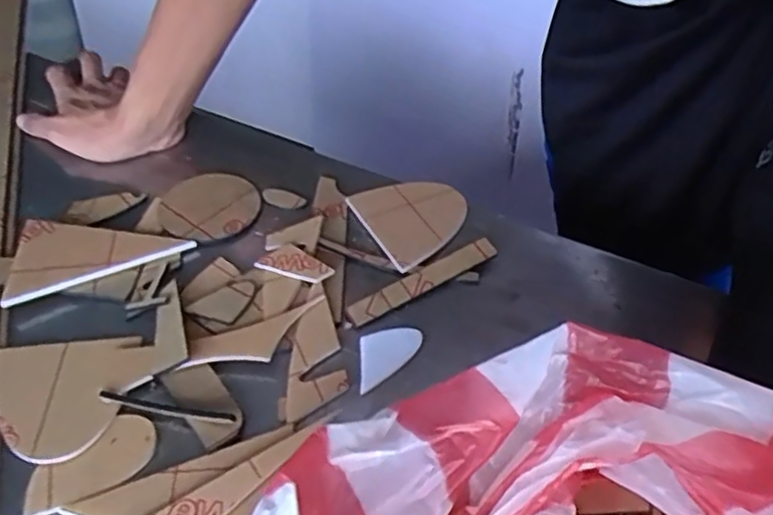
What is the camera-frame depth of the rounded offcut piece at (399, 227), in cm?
48.5
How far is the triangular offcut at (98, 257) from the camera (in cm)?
45.5
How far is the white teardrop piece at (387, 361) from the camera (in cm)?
40.7
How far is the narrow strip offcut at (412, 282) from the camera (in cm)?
44.1
